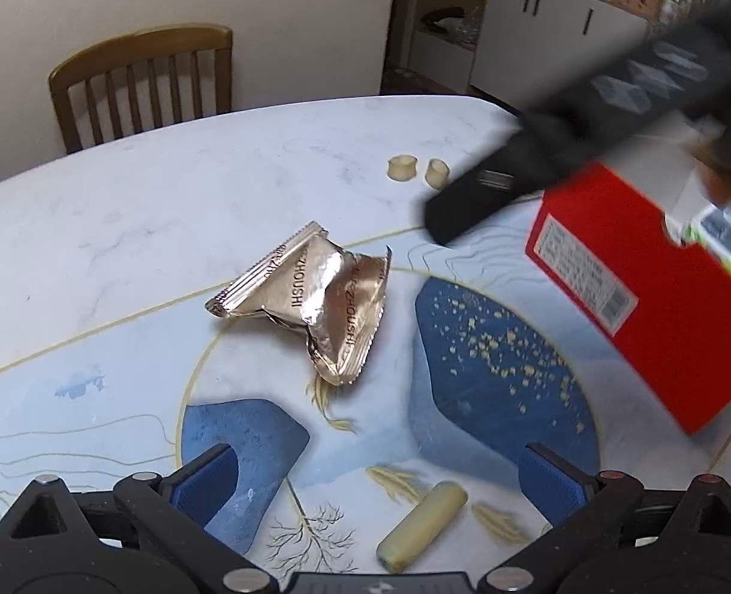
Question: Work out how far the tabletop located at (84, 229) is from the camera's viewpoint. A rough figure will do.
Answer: 0.34 m

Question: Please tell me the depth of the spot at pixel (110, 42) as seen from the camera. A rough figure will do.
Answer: 0.79 m

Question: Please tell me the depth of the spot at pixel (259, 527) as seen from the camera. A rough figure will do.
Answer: 0.19 m

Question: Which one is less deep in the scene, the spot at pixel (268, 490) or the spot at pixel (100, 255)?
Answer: the spot at pixel (268, 490)

